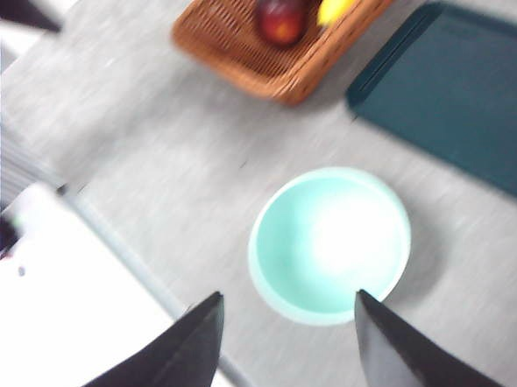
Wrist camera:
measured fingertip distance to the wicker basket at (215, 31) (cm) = 43.5
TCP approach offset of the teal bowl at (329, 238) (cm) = 21.6
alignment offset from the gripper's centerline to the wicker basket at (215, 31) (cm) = left by 8.6, then up by 9.9
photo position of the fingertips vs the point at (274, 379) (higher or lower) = higher
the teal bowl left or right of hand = right
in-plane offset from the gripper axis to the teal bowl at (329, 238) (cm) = right by 3.8, then down by 8.1
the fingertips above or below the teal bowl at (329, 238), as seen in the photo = below
